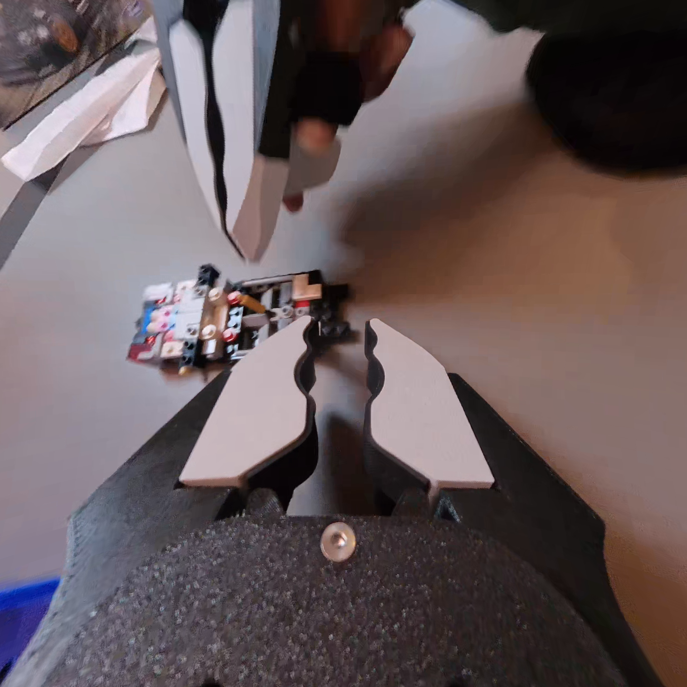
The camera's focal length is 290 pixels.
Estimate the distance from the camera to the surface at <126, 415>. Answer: 176 millimetres
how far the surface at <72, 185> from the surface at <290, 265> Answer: 276 millimetres
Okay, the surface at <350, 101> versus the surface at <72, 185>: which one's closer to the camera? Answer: the surface at <350, 101>
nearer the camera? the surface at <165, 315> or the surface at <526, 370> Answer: the surface at <526, 370>
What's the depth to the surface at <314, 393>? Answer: 155 millimetres
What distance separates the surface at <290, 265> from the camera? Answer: 190 millimetres
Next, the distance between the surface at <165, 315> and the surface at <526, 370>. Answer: 197 millimetres
